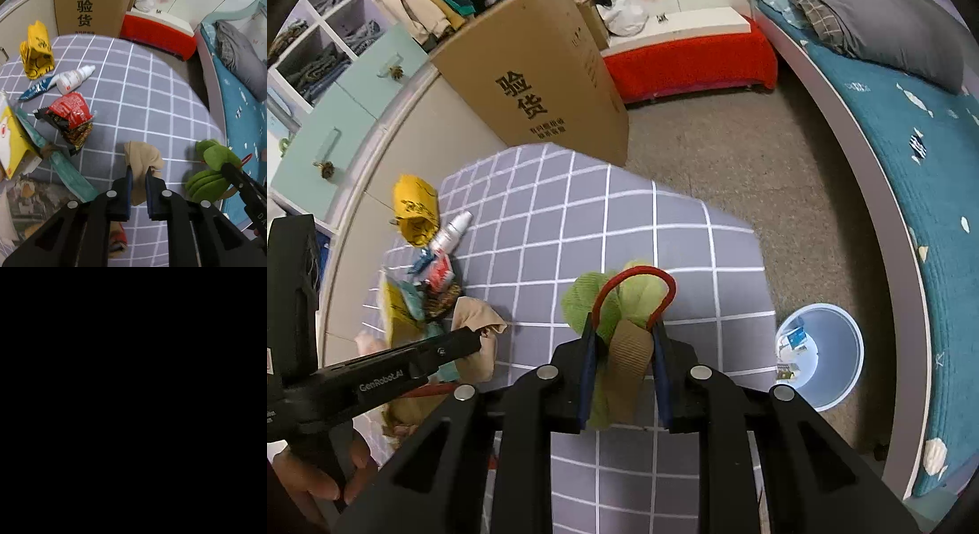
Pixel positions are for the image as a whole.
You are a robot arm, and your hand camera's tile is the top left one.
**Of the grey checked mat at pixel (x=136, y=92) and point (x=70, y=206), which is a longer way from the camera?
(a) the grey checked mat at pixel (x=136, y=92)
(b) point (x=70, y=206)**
(a)

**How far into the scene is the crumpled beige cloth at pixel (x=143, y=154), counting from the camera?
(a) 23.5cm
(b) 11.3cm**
(b)

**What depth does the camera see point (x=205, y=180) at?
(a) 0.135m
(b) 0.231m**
(a)

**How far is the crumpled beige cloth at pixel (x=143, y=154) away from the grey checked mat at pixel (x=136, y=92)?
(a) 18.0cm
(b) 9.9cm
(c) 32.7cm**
(b)

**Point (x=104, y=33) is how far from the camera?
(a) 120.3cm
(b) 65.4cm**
(b)

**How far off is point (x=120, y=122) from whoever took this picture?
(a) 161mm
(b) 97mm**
(a)

